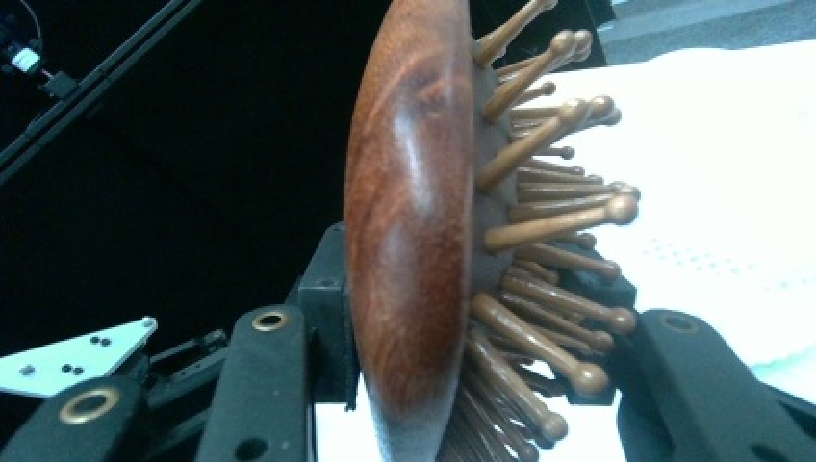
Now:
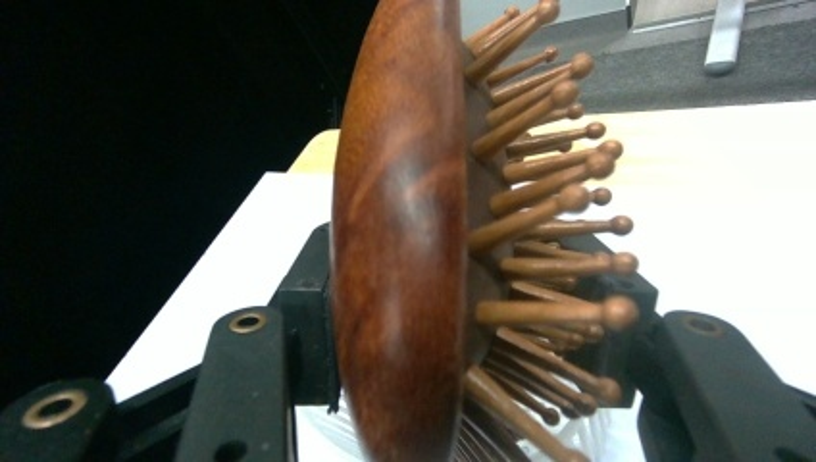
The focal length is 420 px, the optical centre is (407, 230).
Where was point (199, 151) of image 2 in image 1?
hidden
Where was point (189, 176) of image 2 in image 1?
hidden
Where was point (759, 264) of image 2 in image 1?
out of view
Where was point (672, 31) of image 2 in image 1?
out of view
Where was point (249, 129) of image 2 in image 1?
hidden
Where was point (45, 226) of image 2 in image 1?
[272, 169]
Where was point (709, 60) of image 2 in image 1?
out of view
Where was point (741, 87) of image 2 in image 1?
out of view
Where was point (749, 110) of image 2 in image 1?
out of view
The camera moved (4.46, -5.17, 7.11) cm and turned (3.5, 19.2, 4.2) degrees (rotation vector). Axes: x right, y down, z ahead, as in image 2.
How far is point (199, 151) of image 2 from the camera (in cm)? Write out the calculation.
Match in image 1: hidden, so can't triangulate
Estimated depth ≈ 109.3 cm
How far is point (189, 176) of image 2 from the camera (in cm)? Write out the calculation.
Match in image 1: hidden, so can't triangulate
Estimated depth ≈ 108.6 cm
